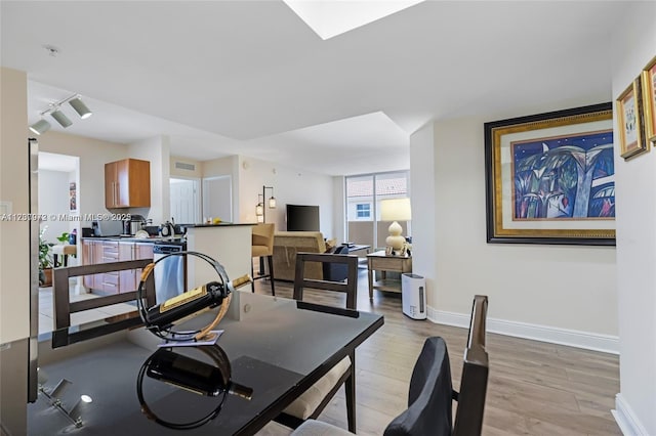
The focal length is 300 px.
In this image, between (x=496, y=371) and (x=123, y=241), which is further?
(x=123, y=241)

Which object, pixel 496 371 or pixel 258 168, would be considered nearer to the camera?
pixel 496 371

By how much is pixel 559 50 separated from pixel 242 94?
229cm

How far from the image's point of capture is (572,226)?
273 centimetres

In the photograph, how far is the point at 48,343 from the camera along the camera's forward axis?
3.46ft

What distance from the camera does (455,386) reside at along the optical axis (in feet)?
6.68

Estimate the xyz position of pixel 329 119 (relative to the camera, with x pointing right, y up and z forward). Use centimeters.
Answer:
(2, 105, 322)

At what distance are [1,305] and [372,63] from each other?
3100 millimetres

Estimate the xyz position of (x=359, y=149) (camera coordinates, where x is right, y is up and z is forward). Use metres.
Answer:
(0.61, 1.34, 5.96)

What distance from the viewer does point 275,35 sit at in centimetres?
173

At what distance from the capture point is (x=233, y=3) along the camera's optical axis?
4.86 feet

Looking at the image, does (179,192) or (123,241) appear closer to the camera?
(123,241)

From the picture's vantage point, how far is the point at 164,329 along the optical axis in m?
1.15

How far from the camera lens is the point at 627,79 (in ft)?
5.06

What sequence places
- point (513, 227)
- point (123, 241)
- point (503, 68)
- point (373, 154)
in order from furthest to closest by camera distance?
point (373, 154), point (123, 241), point (513, 227), point (503, 68)

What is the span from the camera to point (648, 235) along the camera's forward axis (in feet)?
4.58

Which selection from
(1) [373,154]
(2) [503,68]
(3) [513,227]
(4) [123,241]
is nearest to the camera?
(2) [503,68]

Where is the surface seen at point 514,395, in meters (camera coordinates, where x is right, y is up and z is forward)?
(1.21, -1.15, 1.97)

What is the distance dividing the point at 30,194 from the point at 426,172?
360cm

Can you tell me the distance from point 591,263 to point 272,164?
19.7 feet

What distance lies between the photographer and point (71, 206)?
4941 mm

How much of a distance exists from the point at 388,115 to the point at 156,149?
3.78m

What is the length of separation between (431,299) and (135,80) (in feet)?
11.3
